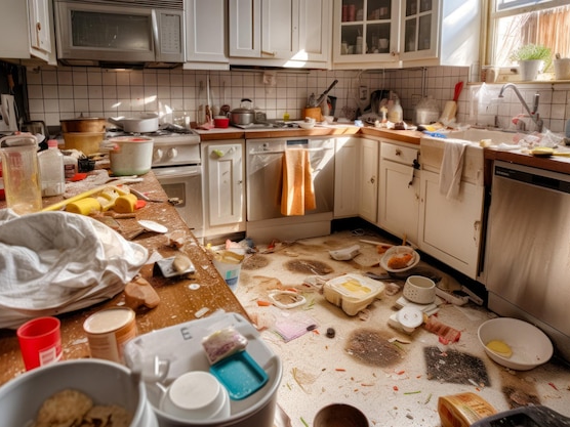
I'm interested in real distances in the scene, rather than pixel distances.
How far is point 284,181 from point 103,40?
1565 mm

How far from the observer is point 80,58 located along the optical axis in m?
3.16

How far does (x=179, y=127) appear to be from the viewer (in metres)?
3.59

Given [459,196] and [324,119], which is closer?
[459,196]

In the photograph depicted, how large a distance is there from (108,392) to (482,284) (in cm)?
255

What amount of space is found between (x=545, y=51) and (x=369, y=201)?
5.23 ft

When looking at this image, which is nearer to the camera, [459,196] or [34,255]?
[34,255]

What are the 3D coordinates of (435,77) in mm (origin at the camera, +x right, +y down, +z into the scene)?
(1226, -1113, 3834)

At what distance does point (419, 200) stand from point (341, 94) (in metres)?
1.58

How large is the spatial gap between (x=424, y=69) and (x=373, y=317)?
2348mm

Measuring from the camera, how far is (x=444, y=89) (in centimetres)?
374

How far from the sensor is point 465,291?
2826mm

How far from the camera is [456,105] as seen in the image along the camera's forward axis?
3579mm

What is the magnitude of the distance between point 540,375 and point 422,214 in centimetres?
134

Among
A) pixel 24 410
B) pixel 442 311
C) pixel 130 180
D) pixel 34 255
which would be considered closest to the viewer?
pixel 24 410

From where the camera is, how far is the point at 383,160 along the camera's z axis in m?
3.57

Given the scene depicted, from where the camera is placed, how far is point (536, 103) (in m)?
2.83

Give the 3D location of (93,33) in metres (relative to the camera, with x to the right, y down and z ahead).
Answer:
(-1.26, -1.19, 3.17)

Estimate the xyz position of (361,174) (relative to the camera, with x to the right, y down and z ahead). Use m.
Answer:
(0.63, -0.32, 3.90)

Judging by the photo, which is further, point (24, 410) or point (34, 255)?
point (34, 255)

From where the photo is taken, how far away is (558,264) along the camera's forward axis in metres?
2.09

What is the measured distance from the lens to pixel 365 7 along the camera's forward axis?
12.5ft

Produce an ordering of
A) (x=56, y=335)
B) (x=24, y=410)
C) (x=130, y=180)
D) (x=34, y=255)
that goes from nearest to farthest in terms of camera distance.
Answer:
(x=24, y=410) → (x=56, y=335) → (x=34, y=255) → (x=130, y=180)
